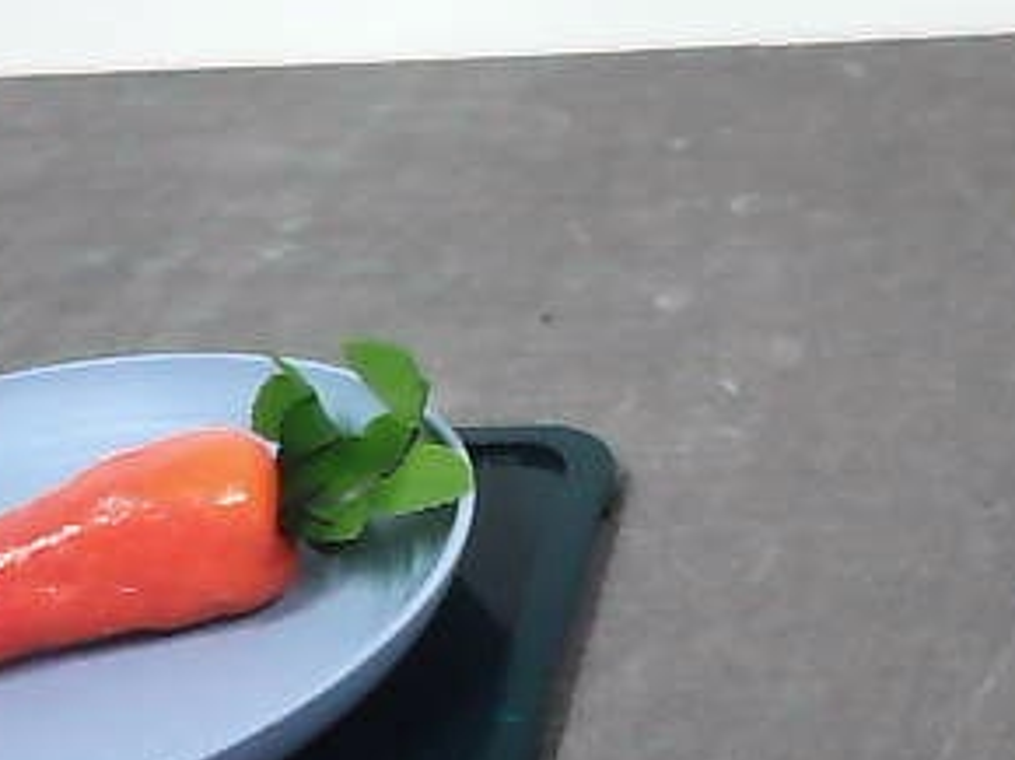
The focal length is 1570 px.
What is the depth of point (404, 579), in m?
0.35
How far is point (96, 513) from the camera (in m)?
0.33
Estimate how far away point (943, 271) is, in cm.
50.6
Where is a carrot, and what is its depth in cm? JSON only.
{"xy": [173, 534], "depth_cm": 33.2}
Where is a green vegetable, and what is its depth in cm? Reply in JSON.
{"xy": [344, 481], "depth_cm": 35.3}
